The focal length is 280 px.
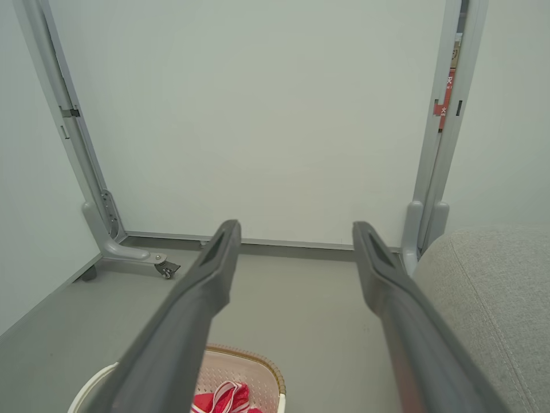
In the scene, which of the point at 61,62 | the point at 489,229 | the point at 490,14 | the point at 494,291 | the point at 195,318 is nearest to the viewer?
the point at 195,318

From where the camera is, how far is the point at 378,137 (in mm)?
699

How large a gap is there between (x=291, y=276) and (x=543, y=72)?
31.18 inches

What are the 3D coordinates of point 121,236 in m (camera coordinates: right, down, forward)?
(-0.536, 0.104, 0.998)

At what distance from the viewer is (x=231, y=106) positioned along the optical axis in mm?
738

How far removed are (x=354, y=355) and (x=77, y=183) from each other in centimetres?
84.6

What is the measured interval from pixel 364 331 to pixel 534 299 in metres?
0.430

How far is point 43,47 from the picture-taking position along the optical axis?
2.311 ft

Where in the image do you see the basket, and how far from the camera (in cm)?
[258,367], 46.6 cm

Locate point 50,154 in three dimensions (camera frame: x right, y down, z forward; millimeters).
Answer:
(-565, -130, 710)

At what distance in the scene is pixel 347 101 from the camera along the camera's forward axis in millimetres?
678

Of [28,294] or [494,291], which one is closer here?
[494,291]

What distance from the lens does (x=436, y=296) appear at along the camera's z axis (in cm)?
38.7

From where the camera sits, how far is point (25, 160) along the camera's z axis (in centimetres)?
65.3

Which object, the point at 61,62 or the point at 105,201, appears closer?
the point at 61,62

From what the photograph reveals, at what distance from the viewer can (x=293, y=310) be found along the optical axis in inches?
29.05

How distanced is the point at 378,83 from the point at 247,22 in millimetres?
336

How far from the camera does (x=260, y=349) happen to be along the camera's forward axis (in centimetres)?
64.7
